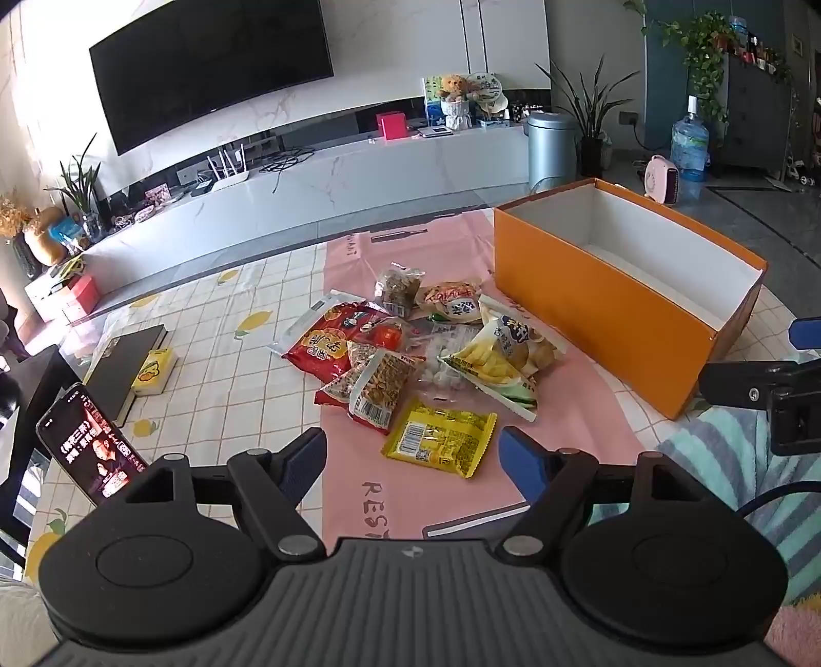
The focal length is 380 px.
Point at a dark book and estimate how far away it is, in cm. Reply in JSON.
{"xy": [126, 359], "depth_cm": 48.5}
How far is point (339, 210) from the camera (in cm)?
177.5
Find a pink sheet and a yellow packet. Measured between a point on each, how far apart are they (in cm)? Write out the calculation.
Pink sheet: pixel (565, 431), depth ≈ 32.8 cm
Yellow packet: pixel (442, 436), depth ≈ 33.0 cm
Difference in the image plane ≈ 11.5 cm
Depth difference = 33.0 - 32.8 = 0.2 cm
Total distance = sqrt(difference in the image plane^2 + depth difference^2) = sqrt(11.5^2 + 0.2^2) = 11.5 cm
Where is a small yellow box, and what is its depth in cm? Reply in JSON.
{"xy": [152, 372], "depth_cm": 44.1}
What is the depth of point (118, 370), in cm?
46.7
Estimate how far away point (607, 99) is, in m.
1.761
